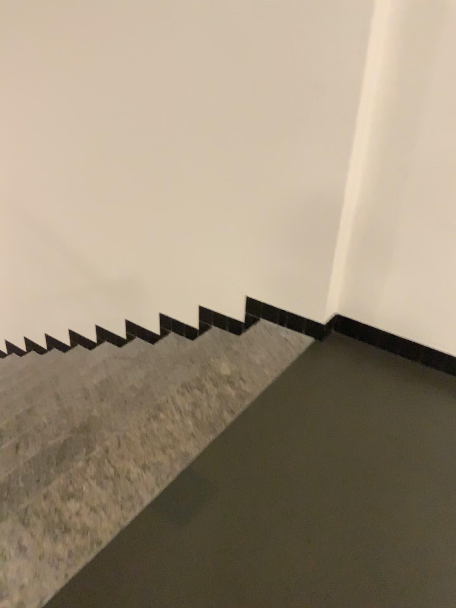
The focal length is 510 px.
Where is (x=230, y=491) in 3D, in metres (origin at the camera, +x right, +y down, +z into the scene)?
(0.01, 0.63, 1.63)

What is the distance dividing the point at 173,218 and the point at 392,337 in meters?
1.25

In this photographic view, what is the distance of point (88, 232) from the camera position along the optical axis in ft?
10.3

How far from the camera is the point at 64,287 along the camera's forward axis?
11.6 feet

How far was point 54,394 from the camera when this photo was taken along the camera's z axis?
8.85ft

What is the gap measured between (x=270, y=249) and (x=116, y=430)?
3.51 feet

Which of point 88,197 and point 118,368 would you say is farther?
point 88,197

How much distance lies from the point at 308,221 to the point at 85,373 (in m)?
1.57

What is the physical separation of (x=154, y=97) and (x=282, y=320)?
1.25 meters

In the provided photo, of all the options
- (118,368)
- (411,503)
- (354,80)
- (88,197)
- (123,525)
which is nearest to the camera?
(123,525)

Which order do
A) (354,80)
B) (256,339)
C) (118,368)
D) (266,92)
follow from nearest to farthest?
(354,80) < (266,92) < (256,339) < (118,368)

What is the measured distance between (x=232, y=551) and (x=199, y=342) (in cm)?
120

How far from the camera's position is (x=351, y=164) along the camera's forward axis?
6.96 ft

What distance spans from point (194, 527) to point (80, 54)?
7.59 ft

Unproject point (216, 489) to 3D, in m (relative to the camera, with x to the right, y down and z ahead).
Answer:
(-0.04, 0.62, 1.64)

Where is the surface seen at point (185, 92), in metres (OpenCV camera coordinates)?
(-0.19, -0.94, 2.32)

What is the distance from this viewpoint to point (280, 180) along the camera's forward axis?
2219mm

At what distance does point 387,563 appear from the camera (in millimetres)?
1435

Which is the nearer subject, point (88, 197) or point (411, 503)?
point (411, 503)

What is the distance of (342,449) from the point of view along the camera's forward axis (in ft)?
5.93

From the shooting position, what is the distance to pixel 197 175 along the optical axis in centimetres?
248

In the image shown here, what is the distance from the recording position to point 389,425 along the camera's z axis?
75.6 inches

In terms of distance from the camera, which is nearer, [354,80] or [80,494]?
[80,494]
